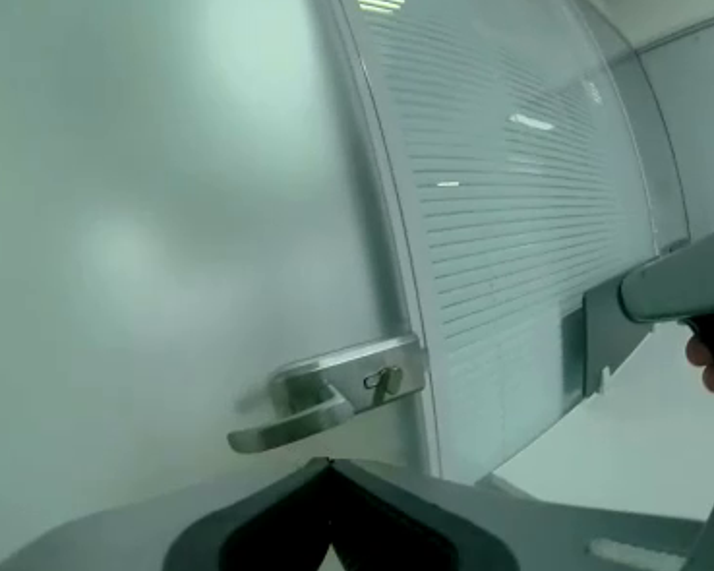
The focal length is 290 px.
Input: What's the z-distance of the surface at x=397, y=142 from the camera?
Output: Approx. 35.5 centimeters.
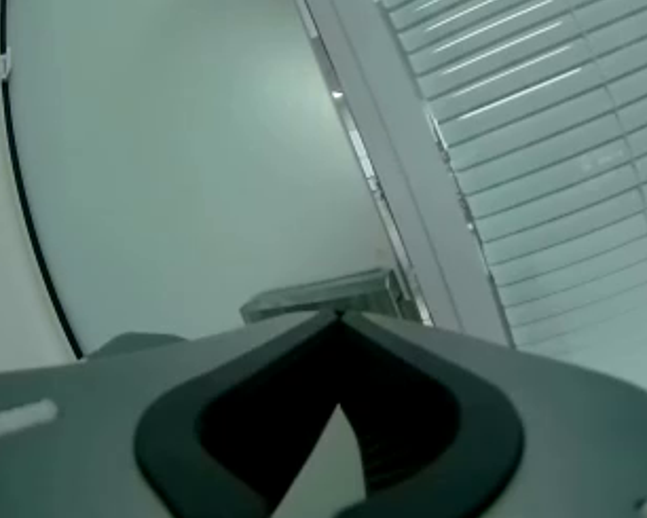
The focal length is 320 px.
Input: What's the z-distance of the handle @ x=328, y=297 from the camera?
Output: Approx. 30.6 centimeters.
